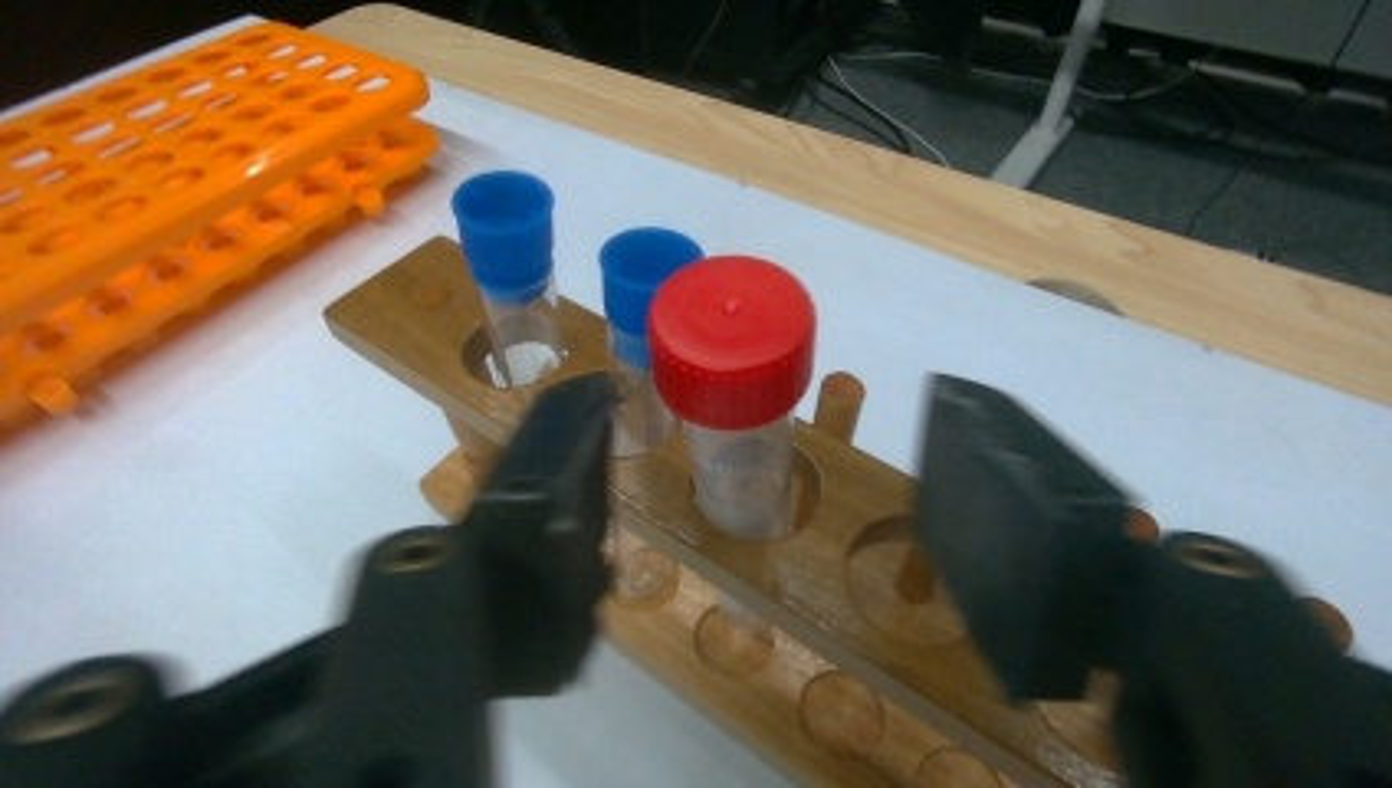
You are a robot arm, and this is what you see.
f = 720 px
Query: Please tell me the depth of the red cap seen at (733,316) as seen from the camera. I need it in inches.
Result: 3.4 inches
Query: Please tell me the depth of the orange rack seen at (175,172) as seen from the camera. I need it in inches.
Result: 10.6 inches
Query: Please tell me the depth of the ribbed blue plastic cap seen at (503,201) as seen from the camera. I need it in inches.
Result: 4.7 inches
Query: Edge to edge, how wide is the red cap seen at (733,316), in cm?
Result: 1.9 centimetres
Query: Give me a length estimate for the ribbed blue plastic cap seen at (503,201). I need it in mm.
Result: 21 millimetres
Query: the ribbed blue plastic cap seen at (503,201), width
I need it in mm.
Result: 14 millimetres
